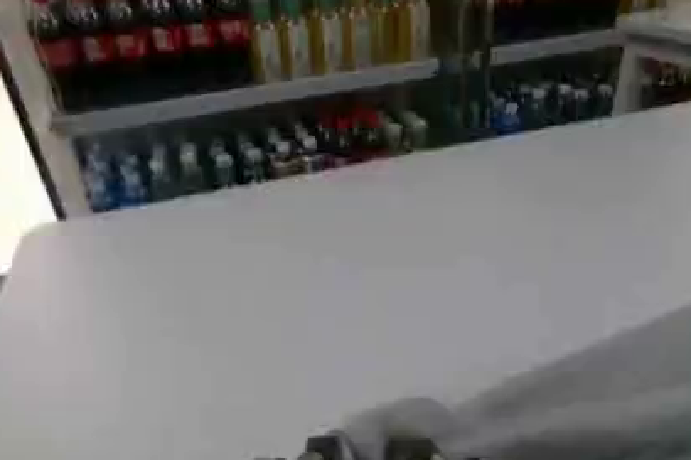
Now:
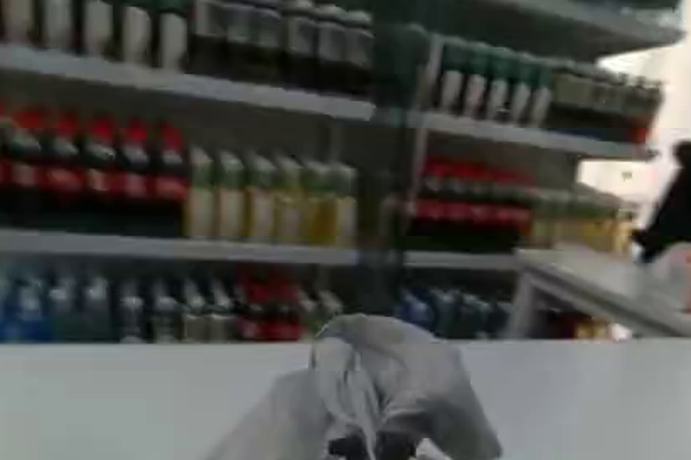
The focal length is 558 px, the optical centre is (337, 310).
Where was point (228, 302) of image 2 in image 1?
[313, 142]
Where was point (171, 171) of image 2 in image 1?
[230, 11]
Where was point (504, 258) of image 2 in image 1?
[603, 33]
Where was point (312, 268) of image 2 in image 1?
[391, 90]
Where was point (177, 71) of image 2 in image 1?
out of view
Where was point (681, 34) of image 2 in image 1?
out of view
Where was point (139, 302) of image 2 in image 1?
[229, 159]
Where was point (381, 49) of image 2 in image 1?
out of view
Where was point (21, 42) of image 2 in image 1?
out of view
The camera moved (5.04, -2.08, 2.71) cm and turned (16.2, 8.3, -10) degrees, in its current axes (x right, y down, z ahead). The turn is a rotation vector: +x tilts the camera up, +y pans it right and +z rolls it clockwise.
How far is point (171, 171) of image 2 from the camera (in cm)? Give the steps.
Same point in image 1: (230, 11)
Lens distortion: small
Without the rotation = (230, 11) rotated by (-16.2, -8.3, 10) degrees = (197, 166)
Parallax in x = 197 − 171 = 26 px
Pixels from centre = 197 − 337 = -140 px
Depth = (focal length × move right − pixels from centre × move ahead) ÷ parallax = (558 × 5.04 − (-140) × 2.71) ÷ 26 = (2812.32 − (-379.4)) ÷ 26 = 3191.72 ÷ 26 = 122.8 cm
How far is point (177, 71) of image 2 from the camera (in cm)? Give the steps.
Same point in image 1: out of view, so can't triangulate
Depth by eye ≈ 119.6 cm
